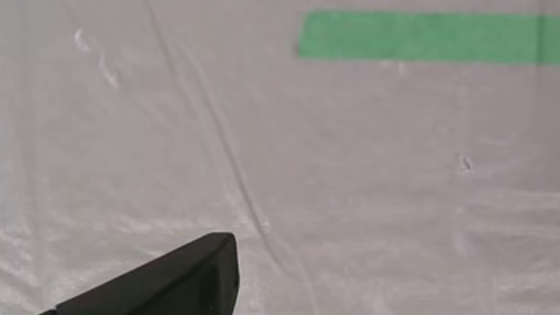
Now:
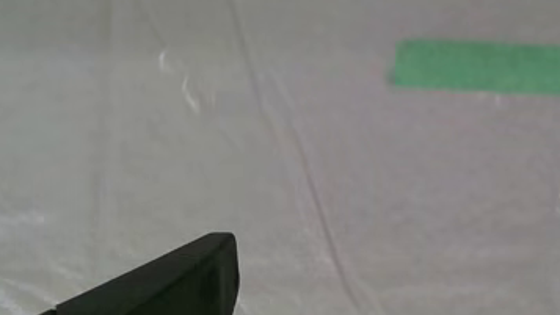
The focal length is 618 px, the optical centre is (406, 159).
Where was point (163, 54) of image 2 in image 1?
[78, 33]
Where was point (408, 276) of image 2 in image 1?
[323, 234]
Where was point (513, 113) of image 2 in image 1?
[416, 81]
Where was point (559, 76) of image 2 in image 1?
[459, 43]
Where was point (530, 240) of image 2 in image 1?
[435, 199]
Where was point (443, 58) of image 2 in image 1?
[347, 29]
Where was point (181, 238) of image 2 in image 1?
[112, 206]
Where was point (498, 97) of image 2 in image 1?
[401, 66]
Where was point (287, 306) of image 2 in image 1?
hidden
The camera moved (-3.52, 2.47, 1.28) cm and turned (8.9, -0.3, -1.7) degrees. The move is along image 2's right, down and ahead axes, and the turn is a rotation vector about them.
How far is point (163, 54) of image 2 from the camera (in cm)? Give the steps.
Match in image 1: (78, 33)
Lens distortion: small
Corrected for the turn = (78, 33) rotated by (-8.9, 0.3, 1.7) degrees = (91, 122)
Parallax in x = 91 - 163 = -72 px
Pixels from centre = 91 - 406 = -315 px
Depth = (focal length * move right - pixels from centre * move ahead) / parallax = (618 * (-3.52) - (-315) * 1.28) / (-72) = (-2175.36 - (-403.2)) / (-72) = -1772.16 / (-72) = 24.6 cm
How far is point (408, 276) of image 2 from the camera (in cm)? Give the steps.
Match in image 1: (323, 234)
Lens distortion: small
Corrected for the turn = (323, 234) rotated by (-8.9, 0.3, 1.7) degrees = (320, 331)
Parallax in x = 320 - 408 = -88 px
Pixels from centre = 320 - 406 = -86 px
Depth = (focal length * move right - pixels from centre * move ahead) / parallax = (618 * (-3.52) - (-86) * 1.28) / (-88) = (-2175.36 - (-110.08)) / (-88) = -2065.28 / (-88) = 23.5 cm
